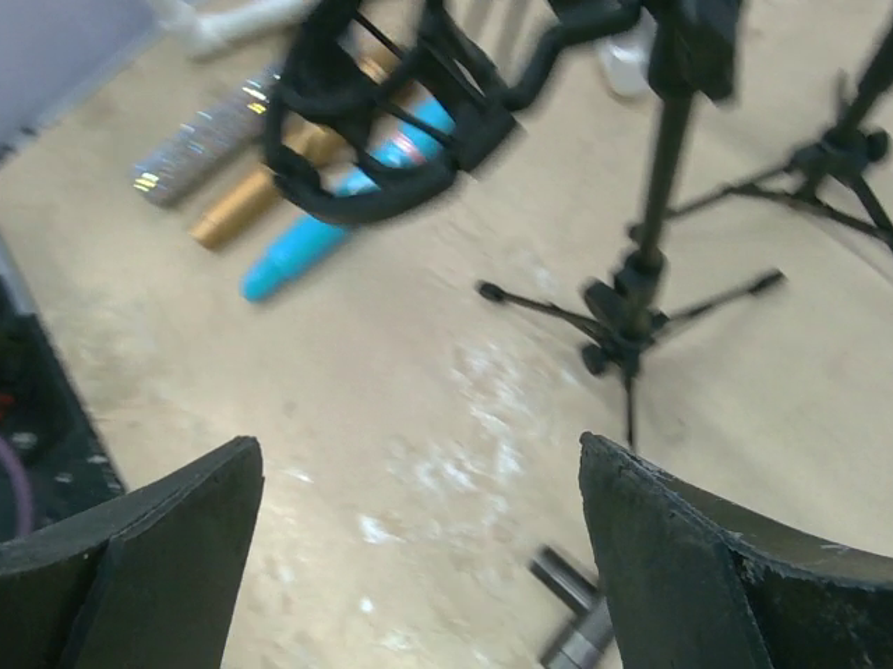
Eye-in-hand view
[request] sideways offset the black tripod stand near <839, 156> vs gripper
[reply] right by 9.3 in
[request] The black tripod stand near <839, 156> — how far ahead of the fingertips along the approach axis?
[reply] 8.9 in
